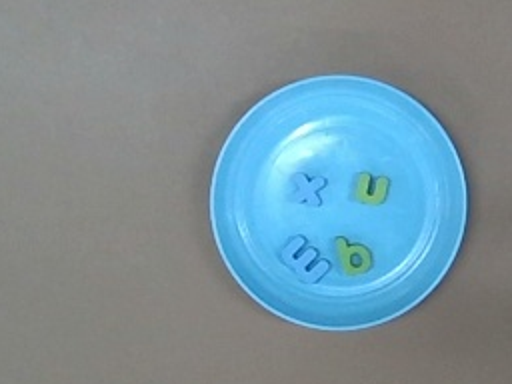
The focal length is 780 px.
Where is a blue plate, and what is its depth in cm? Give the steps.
Location: (341, 185)
Endpoints: (211, 203), (467, 203)
Apparent size = 467 - 211 = 256 px
Real size ≈ 20.0 cm
Distance = focal length · real size / apparent size = 780 · 20.0 / 256 = 60.9 cm
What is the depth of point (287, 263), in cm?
62.4
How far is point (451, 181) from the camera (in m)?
0.610
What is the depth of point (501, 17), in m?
0.623
